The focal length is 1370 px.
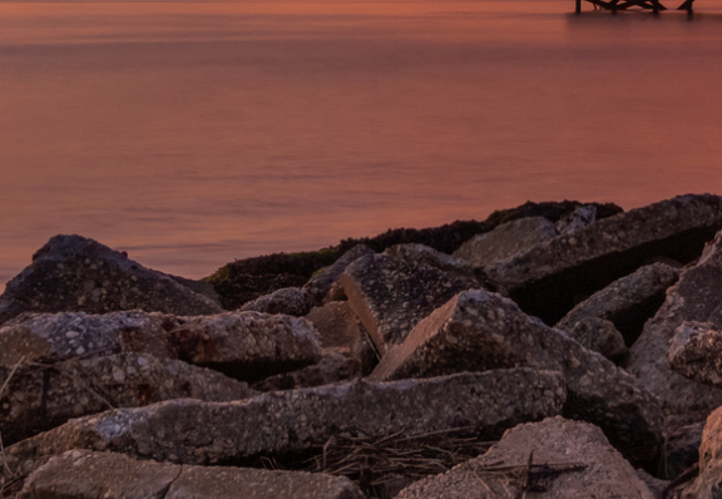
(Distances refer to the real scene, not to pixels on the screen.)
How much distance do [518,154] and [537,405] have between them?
1719 centimetres

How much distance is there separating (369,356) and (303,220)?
1062cm

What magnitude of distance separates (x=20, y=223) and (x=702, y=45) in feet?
87.2

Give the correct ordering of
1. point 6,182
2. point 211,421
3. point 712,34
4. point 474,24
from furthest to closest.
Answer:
point 474,24 → point 712,34 → point 6,182 → point 211,421

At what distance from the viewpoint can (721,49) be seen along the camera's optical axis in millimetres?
37094

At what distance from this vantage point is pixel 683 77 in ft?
102

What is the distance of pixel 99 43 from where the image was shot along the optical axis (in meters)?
46.4

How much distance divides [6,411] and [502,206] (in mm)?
12578

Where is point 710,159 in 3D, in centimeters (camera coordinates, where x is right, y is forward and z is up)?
(512, 1967, 131)

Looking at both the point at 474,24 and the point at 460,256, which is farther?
the point at 474,24

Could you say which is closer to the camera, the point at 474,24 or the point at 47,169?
the point at 47,169

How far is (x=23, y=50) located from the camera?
4265 centimetres

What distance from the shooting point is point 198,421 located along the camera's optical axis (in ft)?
12.2

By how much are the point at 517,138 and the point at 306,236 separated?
8.82m

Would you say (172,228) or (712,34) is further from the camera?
(712,34)

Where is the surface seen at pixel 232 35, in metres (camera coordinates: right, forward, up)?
(-4.69, 50.32, 7.84)

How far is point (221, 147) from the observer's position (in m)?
22.5

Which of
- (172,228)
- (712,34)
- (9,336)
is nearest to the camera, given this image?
(9,336)

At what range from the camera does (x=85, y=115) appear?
2685cm

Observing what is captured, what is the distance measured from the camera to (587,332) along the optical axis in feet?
17.5

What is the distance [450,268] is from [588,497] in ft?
10.2

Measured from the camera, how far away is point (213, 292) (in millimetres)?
7868

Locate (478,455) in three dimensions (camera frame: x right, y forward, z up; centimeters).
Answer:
(31, 359, -54)
